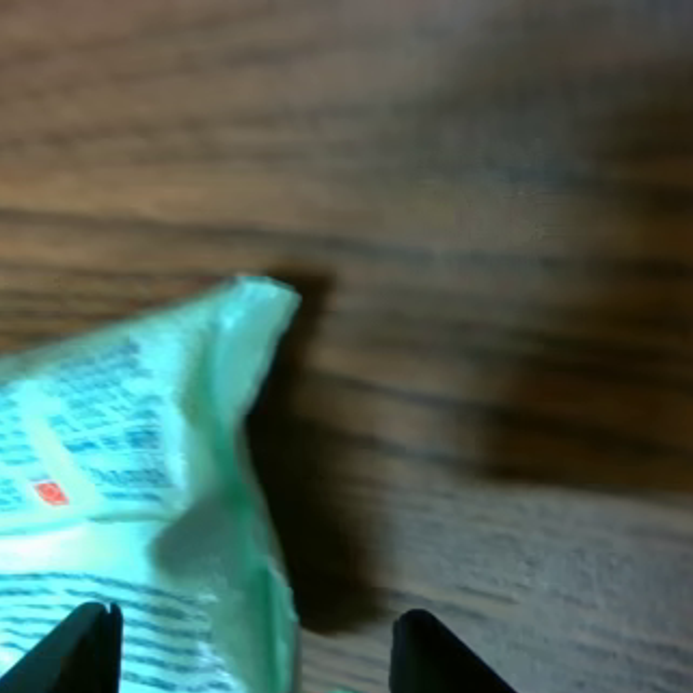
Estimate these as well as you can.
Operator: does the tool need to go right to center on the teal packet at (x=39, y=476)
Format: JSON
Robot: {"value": false}
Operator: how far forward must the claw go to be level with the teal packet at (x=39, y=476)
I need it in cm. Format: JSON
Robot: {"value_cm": 3.1}
